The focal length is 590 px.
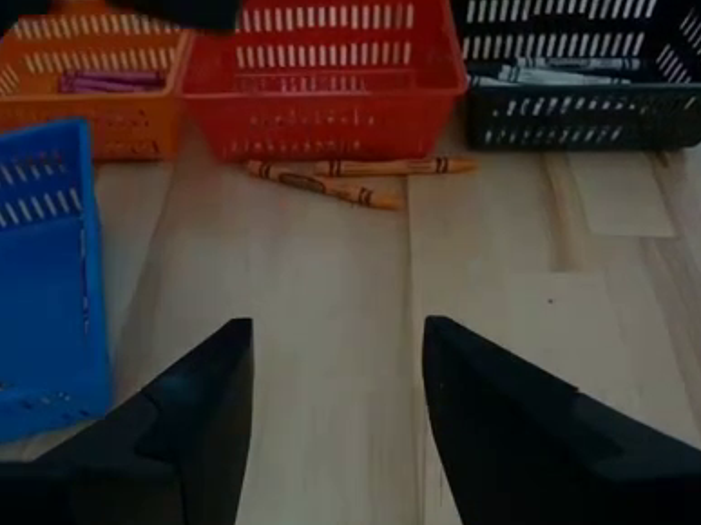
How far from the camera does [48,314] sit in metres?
0.278

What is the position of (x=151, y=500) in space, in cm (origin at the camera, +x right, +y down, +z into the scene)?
(-1.8, 2.1, 5.1)

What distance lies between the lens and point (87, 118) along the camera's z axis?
31.1 centimetres

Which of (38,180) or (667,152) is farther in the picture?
(667,152)

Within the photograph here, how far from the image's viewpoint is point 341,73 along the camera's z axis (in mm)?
395

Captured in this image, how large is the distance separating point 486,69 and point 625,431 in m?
0.359

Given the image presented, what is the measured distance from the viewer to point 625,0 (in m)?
0.379

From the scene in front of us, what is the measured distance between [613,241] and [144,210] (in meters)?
0.250

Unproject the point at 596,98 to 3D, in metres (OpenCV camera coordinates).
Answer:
(0.125, -0.085, 0.314)

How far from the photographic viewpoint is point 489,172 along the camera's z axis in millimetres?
344

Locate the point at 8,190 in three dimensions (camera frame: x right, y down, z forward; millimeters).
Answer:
(-184, -38, 295)

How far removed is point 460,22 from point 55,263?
28.9 centimetres

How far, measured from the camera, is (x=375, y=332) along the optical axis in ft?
0.913

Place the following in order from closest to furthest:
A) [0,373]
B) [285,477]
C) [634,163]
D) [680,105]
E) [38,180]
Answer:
[285,477] < [0,373] < [38,180] < [680,105] < [634,163]

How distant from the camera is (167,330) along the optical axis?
27.5 centimetres

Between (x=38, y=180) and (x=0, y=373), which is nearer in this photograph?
(x=0, y=373)

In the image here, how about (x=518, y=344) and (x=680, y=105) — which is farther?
(x=680, y=105)

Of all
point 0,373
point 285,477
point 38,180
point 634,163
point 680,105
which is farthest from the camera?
point 634,163

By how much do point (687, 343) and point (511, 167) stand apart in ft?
0.416

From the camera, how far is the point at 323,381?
0.262 m

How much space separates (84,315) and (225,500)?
224 millimetres

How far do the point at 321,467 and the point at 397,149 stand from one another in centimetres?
18.0

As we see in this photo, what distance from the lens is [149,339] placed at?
0.891 ft
